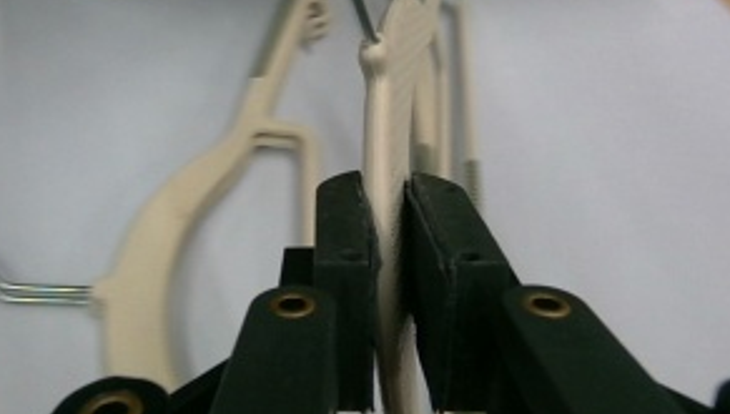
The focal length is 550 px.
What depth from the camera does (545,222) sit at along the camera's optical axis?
24.7cm

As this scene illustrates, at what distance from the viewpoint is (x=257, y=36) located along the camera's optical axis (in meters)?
0.26

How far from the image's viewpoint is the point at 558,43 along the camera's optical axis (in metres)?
0.33

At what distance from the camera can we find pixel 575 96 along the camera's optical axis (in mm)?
302

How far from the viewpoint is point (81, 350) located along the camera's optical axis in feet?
0.55

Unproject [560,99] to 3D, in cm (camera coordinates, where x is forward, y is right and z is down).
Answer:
(29.8, 10.5, -5.9)

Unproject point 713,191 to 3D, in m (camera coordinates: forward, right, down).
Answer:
(0.288, 0.179, -0.008)

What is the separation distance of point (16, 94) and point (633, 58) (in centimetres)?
33.2

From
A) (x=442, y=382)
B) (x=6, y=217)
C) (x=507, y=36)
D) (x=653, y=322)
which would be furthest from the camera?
(x=507, y=36)

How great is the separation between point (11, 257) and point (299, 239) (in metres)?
0.10

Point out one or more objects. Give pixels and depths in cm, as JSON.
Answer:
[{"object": "white sheet", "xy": [623, 136], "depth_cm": 29.4}]

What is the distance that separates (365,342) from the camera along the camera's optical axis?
7.8 centimetres

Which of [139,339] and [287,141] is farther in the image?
[287,141]

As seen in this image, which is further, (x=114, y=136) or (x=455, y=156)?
(x=455, y=156)

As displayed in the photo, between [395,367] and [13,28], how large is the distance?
0.770 feet

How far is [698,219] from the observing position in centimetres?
27.4

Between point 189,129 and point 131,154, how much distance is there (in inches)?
1.02

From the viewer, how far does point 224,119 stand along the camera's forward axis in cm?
23.1
